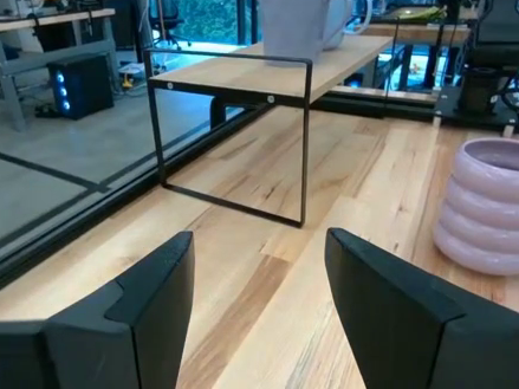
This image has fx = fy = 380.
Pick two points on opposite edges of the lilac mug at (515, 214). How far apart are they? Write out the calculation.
Physical span ≈ 12.0 cm
Edge pixels: (515, 141), (515, 273)
Span in the image = 273 − 141 = 132 px
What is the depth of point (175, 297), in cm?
8.1
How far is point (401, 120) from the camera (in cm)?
71.6
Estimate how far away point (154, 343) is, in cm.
6.8
